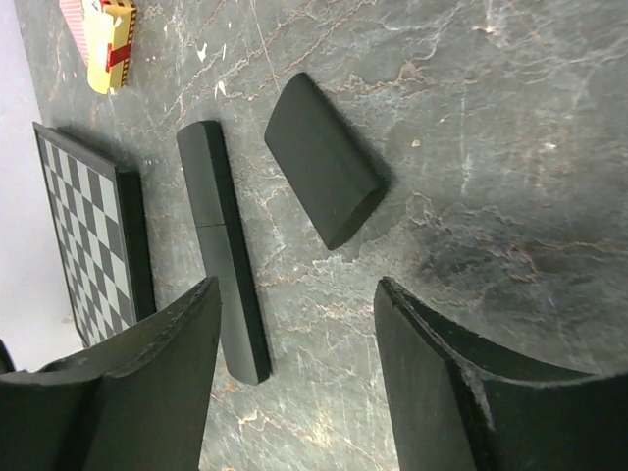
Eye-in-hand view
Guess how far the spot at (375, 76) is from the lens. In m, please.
0.145m

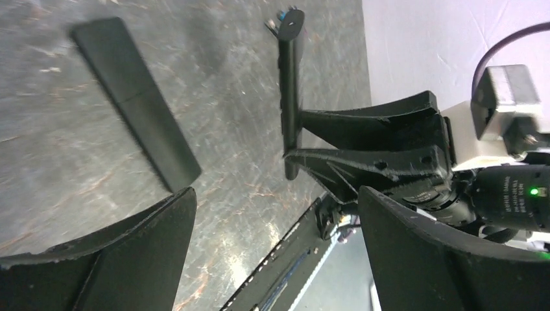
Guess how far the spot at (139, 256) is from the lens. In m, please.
0.088m

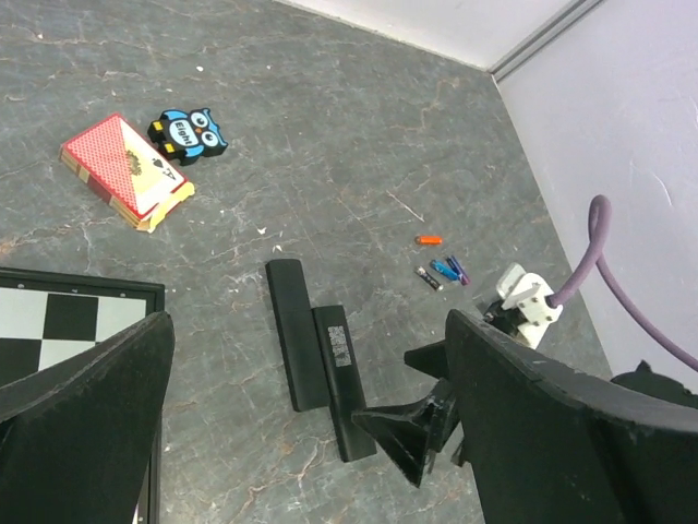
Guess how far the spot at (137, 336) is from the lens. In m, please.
0.116m

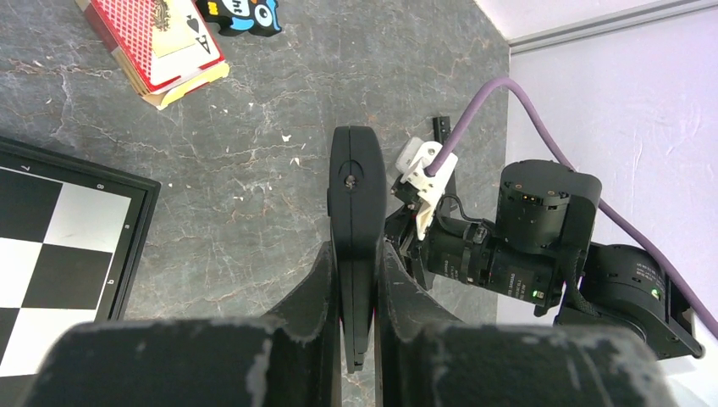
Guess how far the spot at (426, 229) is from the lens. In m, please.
0.317m

